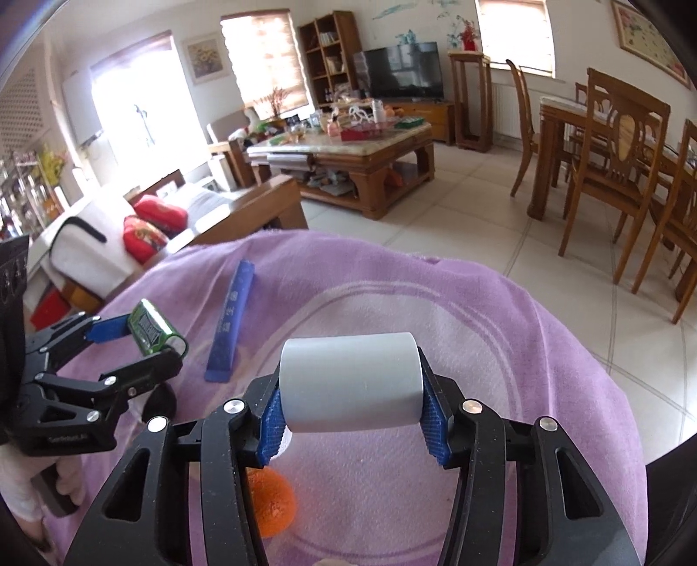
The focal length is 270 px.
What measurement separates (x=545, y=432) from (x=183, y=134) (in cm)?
350.7

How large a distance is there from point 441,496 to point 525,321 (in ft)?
0.345

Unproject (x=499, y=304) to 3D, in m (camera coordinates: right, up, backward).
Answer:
(0.090, -0.008, -0.145)

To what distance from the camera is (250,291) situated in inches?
8.01

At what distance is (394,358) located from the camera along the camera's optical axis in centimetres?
9.6

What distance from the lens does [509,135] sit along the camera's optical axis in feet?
7.163

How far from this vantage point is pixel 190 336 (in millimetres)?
188

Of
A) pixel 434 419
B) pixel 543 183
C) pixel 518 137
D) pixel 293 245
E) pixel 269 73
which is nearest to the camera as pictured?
pixel 434 419

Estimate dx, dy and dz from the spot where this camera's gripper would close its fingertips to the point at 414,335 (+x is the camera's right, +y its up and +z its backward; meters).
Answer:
(0.035, 0.011, -0.017)

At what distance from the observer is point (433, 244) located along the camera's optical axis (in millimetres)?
1329

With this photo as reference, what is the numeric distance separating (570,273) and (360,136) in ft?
4.561

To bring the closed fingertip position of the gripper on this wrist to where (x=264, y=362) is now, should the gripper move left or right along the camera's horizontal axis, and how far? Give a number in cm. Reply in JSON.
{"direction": "left", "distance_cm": 5.5}

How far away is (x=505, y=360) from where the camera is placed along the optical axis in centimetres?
12.0

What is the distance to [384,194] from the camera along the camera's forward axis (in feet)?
4.991

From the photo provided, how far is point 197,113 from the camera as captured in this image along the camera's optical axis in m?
2.290

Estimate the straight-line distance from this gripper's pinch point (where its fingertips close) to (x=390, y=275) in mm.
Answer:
74

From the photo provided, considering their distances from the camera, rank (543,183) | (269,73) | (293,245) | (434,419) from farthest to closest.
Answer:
(269,73) → (543,183) → (293,245) → (434,419)

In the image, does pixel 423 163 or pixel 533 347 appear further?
pixel 423 163

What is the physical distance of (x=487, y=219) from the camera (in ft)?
4.624

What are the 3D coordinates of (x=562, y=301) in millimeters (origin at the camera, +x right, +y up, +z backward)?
(938, -48, -917)

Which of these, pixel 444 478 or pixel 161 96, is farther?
pixel 161 96

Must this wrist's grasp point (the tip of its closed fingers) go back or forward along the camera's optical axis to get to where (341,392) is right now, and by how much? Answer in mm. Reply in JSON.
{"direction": "back", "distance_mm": 39}

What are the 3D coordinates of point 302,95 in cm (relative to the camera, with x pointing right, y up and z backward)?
(-67.9, 283.7, -313.2)

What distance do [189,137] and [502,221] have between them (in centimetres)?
324.4

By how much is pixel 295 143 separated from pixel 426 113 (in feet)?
5.285

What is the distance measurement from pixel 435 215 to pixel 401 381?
62.41 inches

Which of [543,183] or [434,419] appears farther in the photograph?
[543,183]
